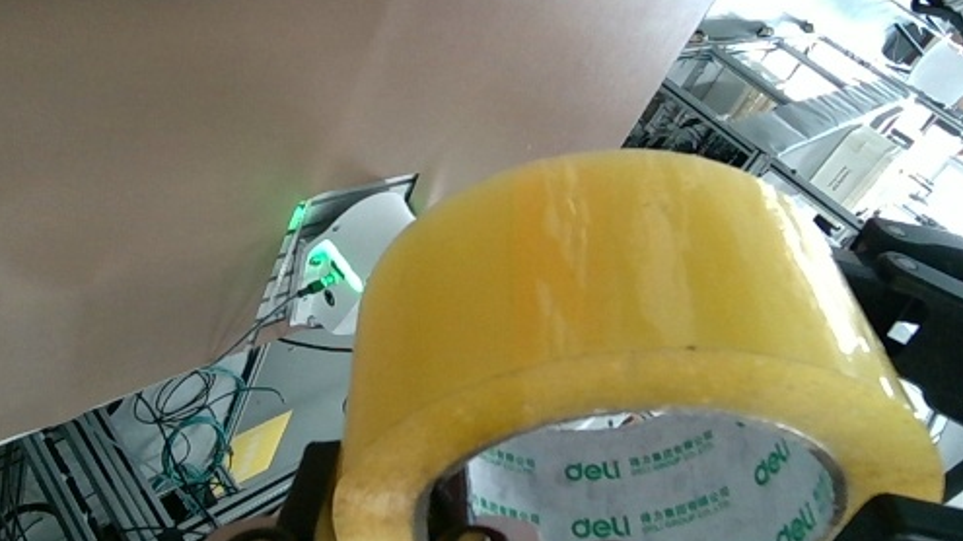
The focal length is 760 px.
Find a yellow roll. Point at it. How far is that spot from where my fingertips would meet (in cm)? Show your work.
Where the fingertips would meet: at (386, 484), depth ≈ 16.4 cm
Yellow roll: at (607, 283), depth ≈ 11.0 cm
Ahead = object depth - fingertip depth = 11.0 - 16.4 = -5.4 cm
Right of the fingertips ≈ 3.6 cm
Down from the fingertips ≈ -5.0 cm
Distance = √(ahead² + right² + down²) = √((-5.4)² + 3.6² + (-5.0)²) = 8.2 cm
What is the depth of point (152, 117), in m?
0.642
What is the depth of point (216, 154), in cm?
72.6
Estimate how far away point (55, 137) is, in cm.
58.8
